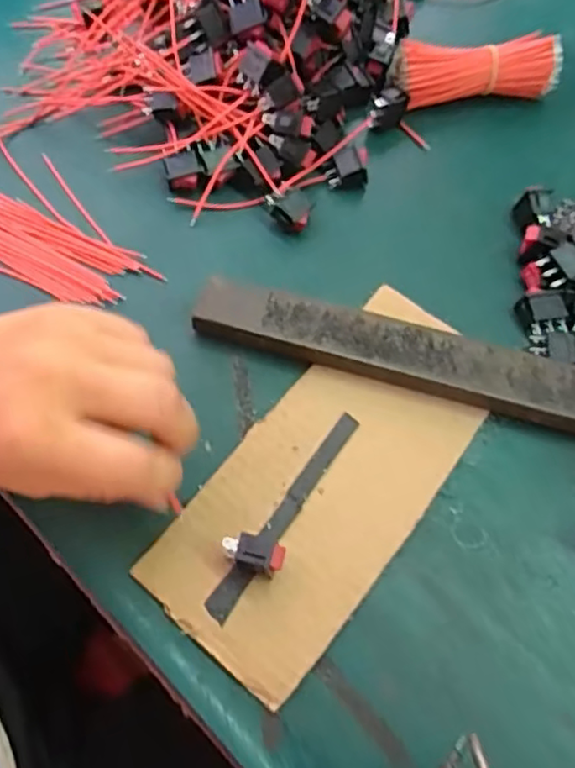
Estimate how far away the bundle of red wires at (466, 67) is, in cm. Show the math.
Edge pixels: (389, 73), (562, 65)
Real size ≈ 10.7 cm
Apparent size = √((562 − 389)² + (73 − 65)²) = 173 px
Focal length ≈ 630 px
Distance = focal length × real size / apparent size = 630 × 10.7 / 173 = 39.0 cm
